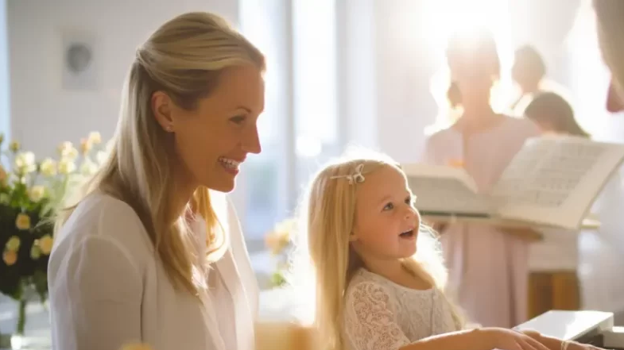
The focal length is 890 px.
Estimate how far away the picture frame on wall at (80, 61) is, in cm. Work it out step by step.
Edges: (79, 32), (79, 90)
Physical span ≈ 23.6 cm
Span in the image = 90 − 32 = 58 px
Depth = focal length × physical span ÷ span in the image = 890 × 23.6 ÷ 58 = 362.1 cm
